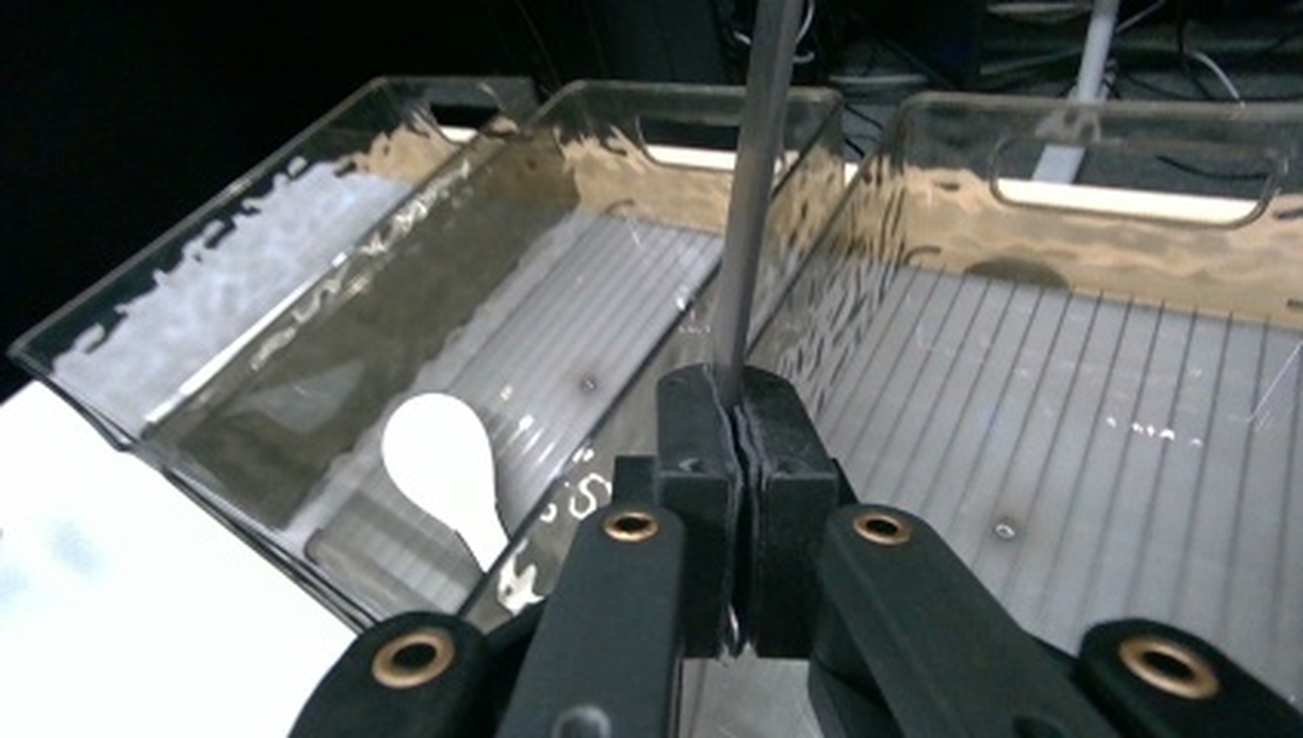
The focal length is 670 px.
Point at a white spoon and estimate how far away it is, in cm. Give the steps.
Location: (437, 453)
Endpoints: (423, 509), (486, 445)
Span in the image = √((486 − 423)² + (509 − 445)²) = 90 px
Actual span ≈ 3.5 cm
Distance = focal length × actual span / span in the image = 670 × 3.5 / 90 = 26.1 cm
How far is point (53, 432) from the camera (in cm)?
41.6
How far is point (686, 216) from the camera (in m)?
0.364
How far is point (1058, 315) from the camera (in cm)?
26.4
